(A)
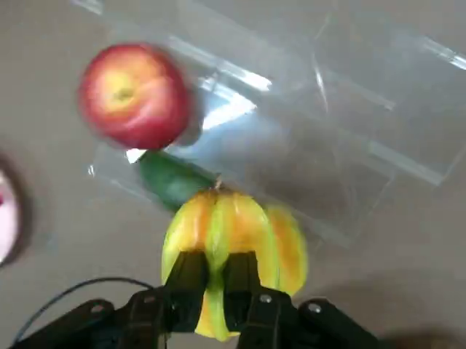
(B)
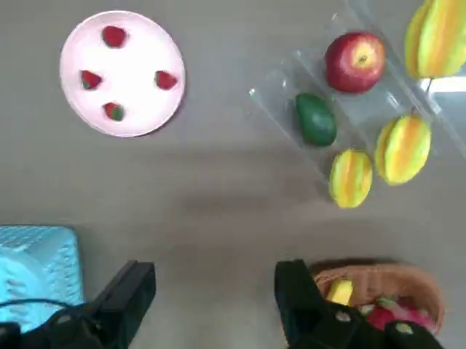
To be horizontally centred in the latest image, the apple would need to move left.
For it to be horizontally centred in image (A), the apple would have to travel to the right.
